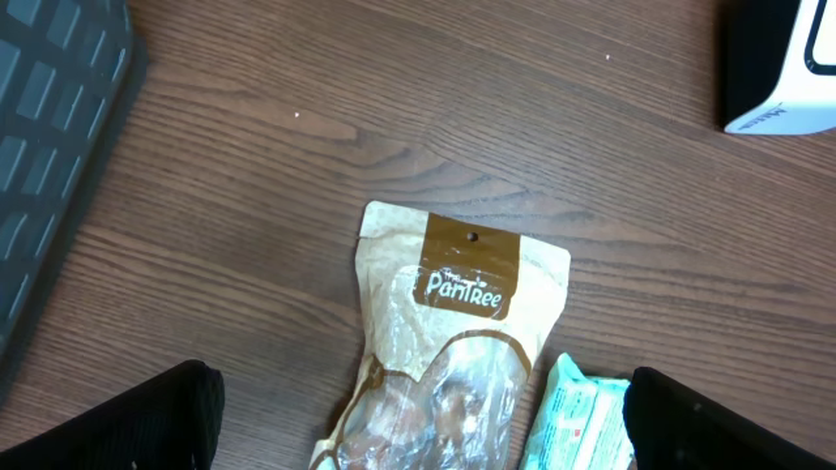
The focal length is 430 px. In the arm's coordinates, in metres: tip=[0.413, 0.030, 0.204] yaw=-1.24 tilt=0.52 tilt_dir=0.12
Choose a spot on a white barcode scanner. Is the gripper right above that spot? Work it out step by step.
White barcode scanner: at (781, 30)
Where the gripper would land: (385, 301)
Gap right in the picture ~ 0.256 m
Gap up in the picture ~ 0.179 m
Picture right, in the arm's axes = (cos(yaw), sin(yaw)) = (cos(-1.24), sin(-1.24)) = (0.325, -0.946)
Picture up, in the arm's axes = (-sin(yaw), cos(yaw)) = (0.946, 0.325)
Move = gap right * picture right + gap up * picture up = 0.256 * (0.325, -0.946) + 0.179 * (0.946, 0.325) = (0.253, -0.184) m
Goal = tip + move = (0.413, 0.030) + (0.253, -0.184) = (0.666, -0.154) m
Length of the move = sqrt(0.253**2 + (-0.184)**2) = 0.313 m
Lined up (within 0.02 m)? 0.313 >= 0.02, so no
